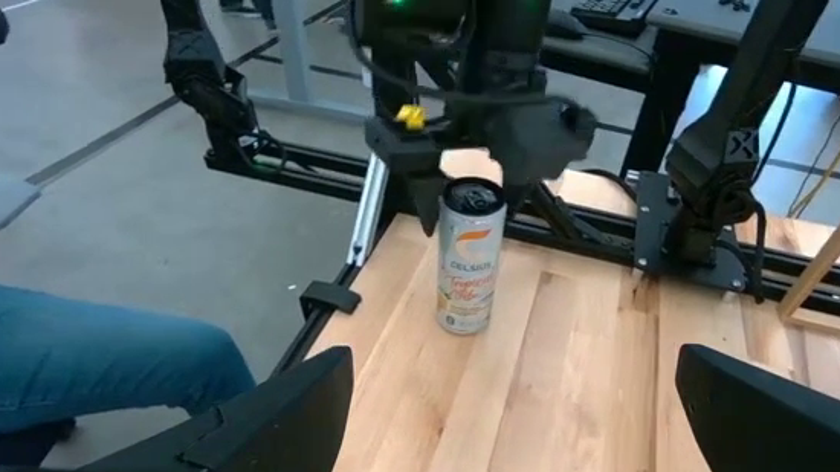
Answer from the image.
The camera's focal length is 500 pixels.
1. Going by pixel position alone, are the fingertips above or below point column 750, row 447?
Above
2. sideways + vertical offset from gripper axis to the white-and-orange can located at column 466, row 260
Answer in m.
Left: 0.017m, down: 0.083m
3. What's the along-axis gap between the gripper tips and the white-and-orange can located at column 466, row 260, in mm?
314mm
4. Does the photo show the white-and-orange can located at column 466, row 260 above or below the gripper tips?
Above
